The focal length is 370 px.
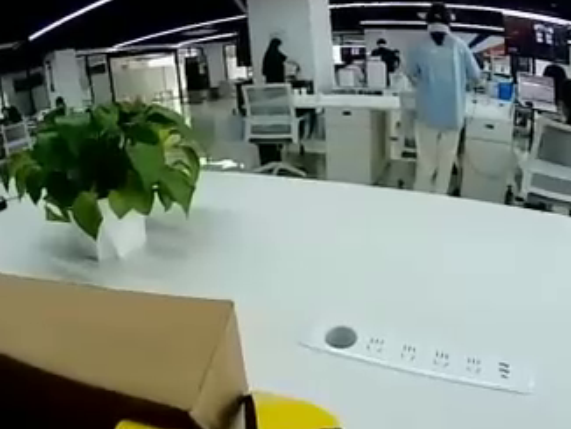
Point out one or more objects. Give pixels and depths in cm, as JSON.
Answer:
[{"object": "white power strip", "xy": [417, 351], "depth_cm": 40.4}]

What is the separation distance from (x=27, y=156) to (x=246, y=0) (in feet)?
18.607

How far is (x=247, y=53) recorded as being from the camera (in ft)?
17.817

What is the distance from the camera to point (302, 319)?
474mm

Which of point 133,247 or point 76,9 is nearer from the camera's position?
point 133,247

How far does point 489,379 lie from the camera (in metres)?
0.348

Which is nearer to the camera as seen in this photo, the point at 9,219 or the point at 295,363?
the point at 295,363

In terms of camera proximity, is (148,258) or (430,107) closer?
(148,258)

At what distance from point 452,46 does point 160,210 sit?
85.67 inches

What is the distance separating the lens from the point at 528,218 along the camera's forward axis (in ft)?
2.443

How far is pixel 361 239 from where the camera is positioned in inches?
26.91

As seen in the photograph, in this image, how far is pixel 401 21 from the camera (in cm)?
547.9

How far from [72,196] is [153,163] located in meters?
0.151

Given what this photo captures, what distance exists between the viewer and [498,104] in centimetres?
414.8

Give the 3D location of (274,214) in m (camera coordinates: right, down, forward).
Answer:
(-0.025, 0.000, 0.811)

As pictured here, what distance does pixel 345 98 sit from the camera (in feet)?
10.603

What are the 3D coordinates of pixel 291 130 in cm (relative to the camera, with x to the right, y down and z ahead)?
(6.5, -74.1, 321.0)

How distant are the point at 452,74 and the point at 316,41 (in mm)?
3347
